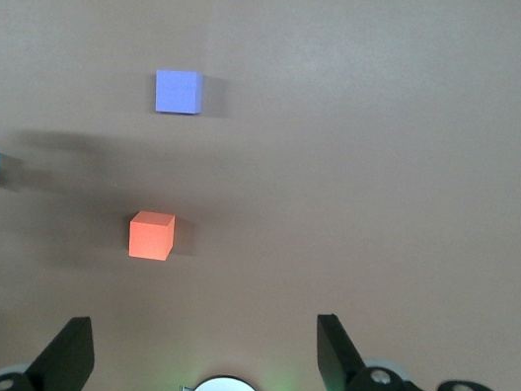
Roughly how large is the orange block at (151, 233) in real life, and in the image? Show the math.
Real size ≈ 8.0 cm
Edges: (149, 258), (153, 212)
Apparent size = √((153 − 149)² + (258 − 212)²) = 46 px
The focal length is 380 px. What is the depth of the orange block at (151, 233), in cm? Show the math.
Depth = focal length × real size / apparent size = 380 × 8.0 / 46 = 66.1 cm
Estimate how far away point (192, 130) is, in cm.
63.8
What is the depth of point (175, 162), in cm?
65.3
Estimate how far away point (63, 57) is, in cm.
62.9
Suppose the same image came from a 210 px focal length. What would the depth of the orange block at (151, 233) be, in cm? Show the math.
Depth = focal length × real size / apparent size = 210 × 8.0 / 46 = 36.5 cm
